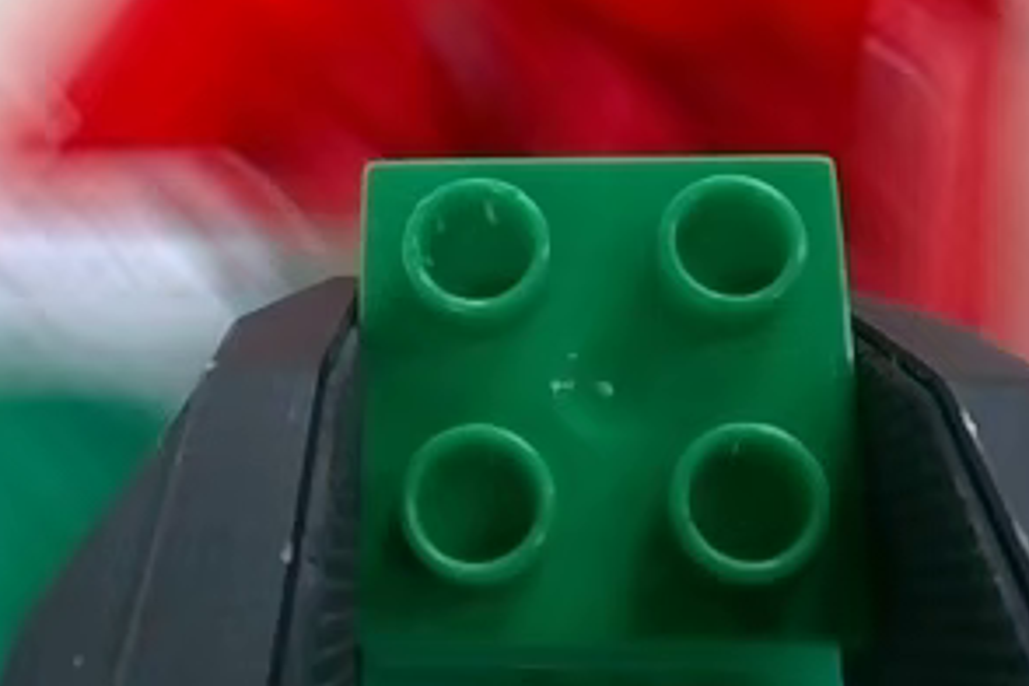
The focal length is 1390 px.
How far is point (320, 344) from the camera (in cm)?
8.3
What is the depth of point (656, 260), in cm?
8.8
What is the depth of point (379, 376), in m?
0.088
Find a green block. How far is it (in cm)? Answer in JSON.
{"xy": [607, 344], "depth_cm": 8.6}
